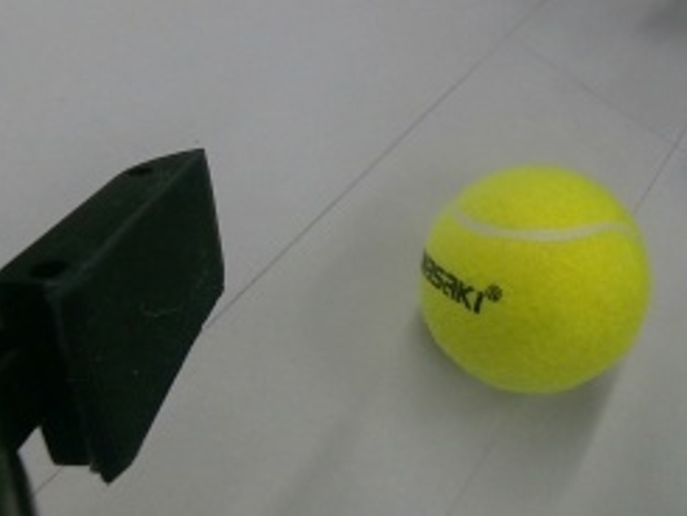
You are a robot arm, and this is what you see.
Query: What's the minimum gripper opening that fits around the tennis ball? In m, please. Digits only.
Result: 0.062
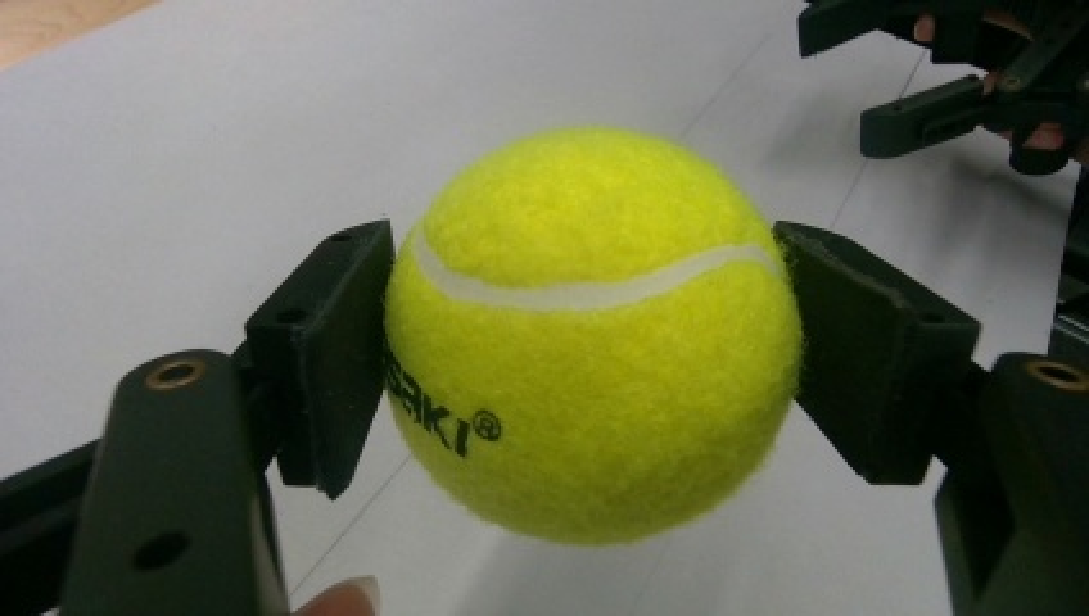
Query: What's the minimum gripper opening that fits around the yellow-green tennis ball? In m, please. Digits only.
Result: 0.067
